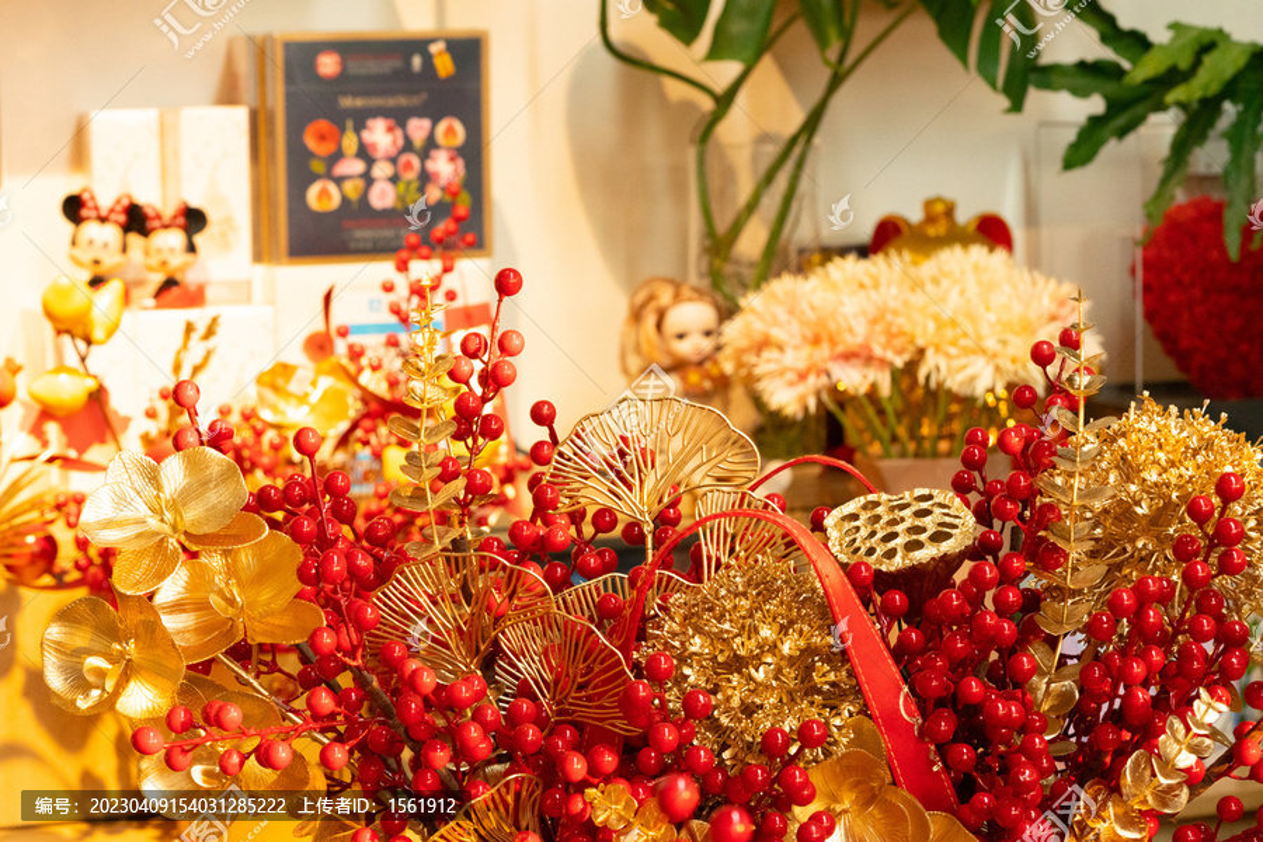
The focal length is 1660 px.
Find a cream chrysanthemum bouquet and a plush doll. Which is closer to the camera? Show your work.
Cream chrysanthemum bouquet: pixel (897, 344), depth ≈ 96.8 cm
Plush doll: pixel (674, 337), depth ≈ 120.6 cm
Depths: 96.8 < 120.6
Closer to the camera: cream chrysanthemum bouquet
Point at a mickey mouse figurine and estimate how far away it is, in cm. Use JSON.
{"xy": [171, 250], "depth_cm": 108.9}
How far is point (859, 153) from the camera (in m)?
1.28
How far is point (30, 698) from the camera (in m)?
0.54
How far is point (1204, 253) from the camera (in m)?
1.21
